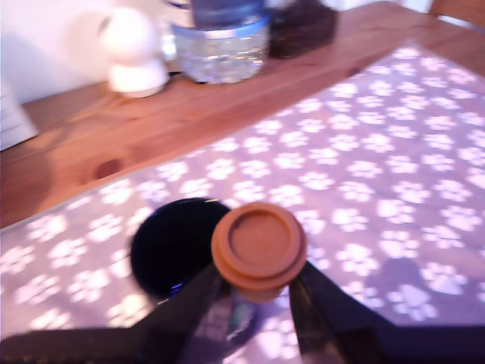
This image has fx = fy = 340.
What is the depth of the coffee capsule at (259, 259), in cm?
10.3
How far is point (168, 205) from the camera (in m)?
0.244
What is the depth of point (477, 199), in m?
0.356
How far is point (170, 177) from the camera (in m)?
0.397
